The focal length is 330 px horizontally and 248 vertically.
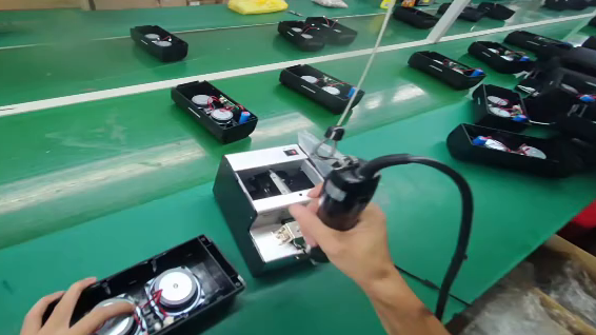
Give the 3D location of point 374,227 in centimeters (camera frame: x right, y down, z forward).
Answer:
(6.6, 7.1, 35.9)

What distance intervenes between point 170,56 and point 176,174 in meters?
0.56

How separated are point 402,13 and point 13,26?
5.873 ft

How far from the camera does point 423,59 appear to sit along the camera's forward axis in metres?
1.22

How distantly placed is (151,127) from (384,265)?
1.841 ft

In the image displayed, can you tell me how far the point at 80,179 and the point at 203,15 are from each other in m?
1.10

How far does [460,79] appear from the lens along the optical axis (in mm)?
1182

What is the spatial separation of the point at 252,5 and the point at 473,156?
3.898ft

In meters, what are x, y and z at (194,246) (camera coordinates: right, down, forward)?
(-0.150, 0.147, 0.483)

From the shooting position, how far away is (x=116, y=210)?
524 mm

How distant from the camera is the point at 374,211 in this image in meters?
0.36

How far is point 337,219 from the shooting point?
1.097ft

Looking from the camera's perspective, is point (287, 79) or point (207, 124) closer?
point (207, 124)

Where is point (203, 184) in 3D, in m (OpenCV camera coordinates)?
(-0.178, 0.044, 0.617)

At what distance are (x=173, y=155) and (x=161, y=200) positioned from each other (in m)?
0.13

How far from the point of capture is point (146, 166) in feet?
1.99

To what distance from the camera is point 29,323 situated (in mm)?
325

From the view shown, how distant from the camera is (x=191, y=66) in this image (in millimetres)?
932

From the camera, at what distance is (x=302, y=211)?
356mm
